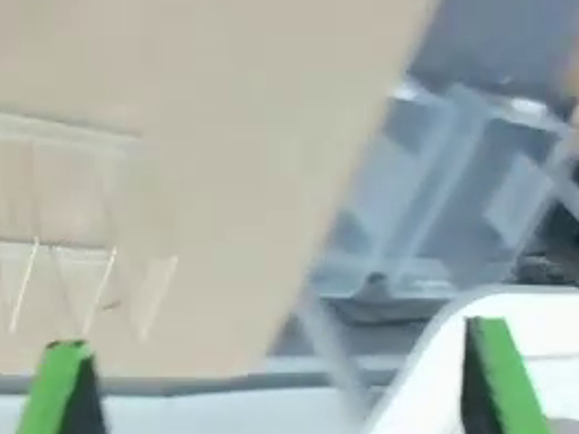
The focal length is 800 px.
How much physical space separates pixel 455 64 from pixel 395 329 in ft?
2.430

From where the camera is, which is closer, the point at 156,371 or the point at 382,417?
the point at 156,371

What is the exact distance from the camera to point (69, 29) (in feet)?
1.335

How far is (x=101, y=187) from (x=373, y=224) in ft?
4.468

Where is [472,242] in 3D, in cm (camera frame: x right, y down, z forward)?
(46.8, 6.6, 200.4)

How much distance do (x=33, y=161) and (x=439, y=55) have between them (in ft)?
4.379

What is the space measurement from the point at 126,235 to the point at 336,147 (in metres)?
0.146

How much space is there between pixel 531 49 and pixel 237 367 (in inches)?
53.54

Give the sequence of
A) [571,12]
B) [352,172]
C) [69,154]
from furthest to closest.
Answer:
[571,12], [352,172], [69,154]

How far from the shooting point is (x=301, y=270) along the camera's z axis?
1.861 ft

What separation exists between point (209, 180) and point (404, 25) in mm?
155

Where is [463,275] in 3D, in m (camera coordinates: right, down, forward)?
(0.462, 0.156, 2.080)

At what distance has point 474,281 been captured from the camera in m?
2.106

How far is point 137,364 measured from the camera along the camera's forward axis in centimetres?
57.1

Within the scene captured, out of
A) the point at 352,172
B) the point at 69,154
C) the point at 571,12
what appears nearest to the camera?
the point at 69,154

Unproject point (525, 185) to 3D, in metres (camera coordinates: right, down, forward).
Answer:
(0.580, -0.076, 1.904)

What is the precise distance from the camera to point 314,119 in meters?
0.496

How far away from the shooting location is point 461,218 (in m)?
1.930

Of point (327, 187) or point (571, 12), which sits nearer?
point (327, 187)

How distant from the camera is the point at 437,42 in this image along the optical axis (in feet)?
5.371

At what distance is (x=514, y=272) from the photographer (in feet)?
6.753

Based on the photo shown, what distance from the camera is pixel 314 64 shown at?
0.471 metres

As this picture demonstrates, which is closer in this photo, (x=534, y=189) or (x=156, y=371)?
(x=156, y=371)
